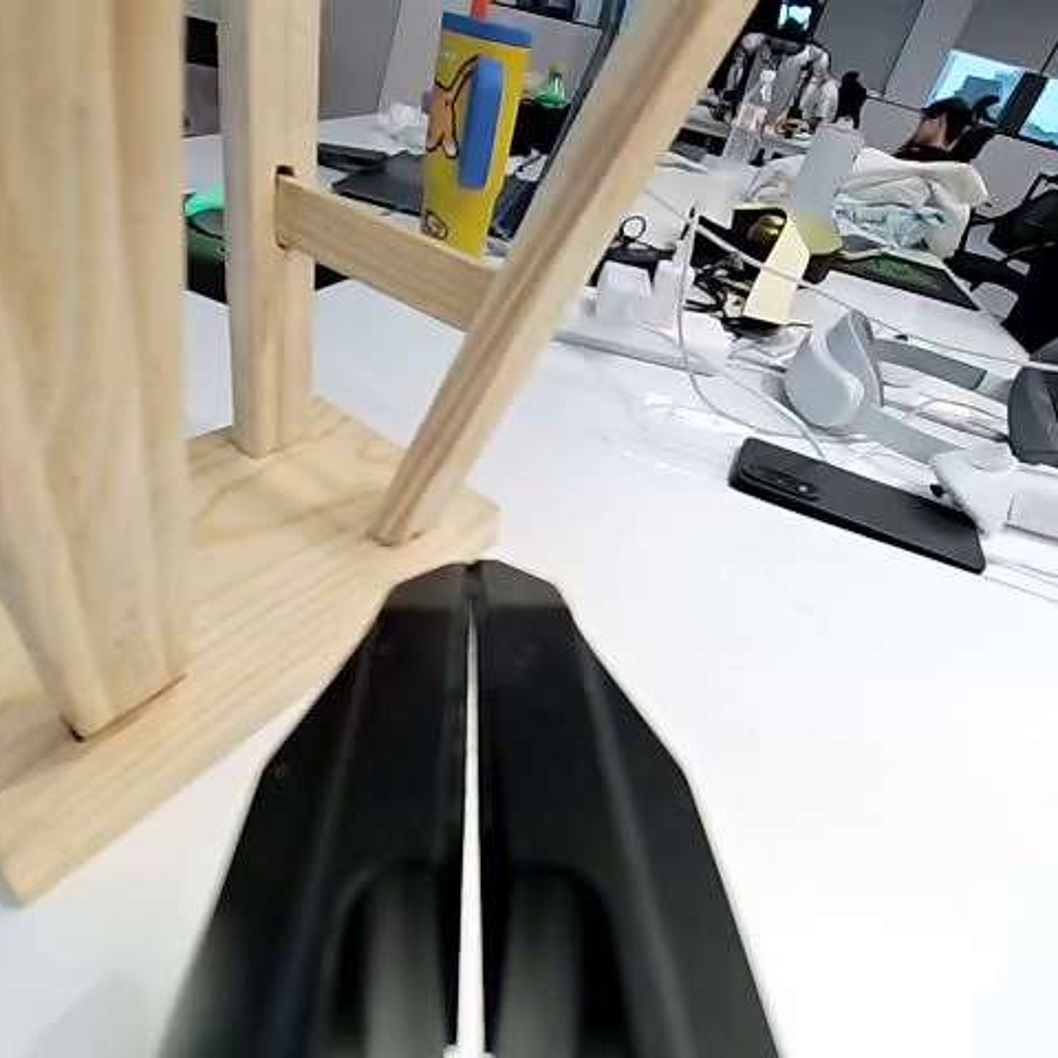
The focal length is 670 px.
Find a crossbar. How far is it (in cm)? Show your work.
Location: (366, 247)
Edges: (362, 280), (391, 216)
Size in pixels = sqrt((391 - 362)^2 + (280 - 216)^2) = 70 px
Actual size ≈ 2.5 cm
Depth = focal length * actual size / size in pixels = 670 * 2.5 / 70 = 23.9 cm
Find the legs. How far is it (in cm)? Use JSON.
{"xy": [71, 333], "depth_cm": 11.9}
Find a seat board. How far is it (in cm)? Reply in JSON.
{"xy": [25, 728], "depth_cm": 19.8}
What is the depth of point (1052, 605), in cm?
40.1
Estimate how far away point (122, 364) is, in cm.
13.0
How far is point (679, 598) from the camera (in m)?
0.34
